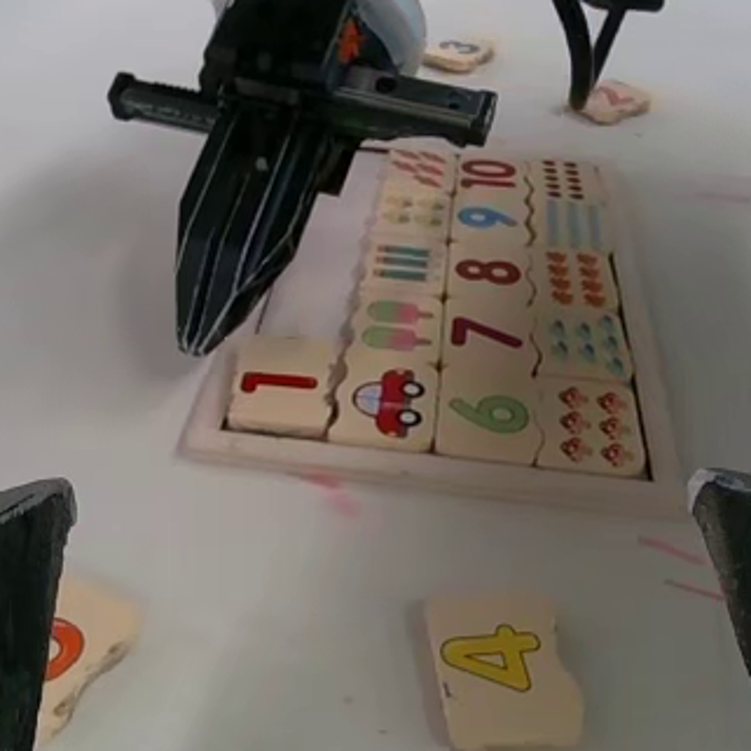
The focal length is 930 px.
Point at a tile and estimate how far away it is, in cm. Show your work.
Pixel: (511, 698)
Endpoints: (435, 676), (563, 666)
Span in the image = √((563 − 435)² + (676 − 666)²) = 128 px
Physical span ≈ 2.7 cm
Distance = focal length × physical span / span in the image = 930 × 2.7 / 128 = 19.6 cm
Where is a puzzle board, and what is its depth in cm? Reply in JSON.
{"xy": [452, 340], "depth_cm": 28.4}
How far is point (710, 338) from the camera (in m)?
0.295
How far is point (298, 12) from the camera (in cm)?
24.8
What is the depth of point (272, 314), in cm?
29.8
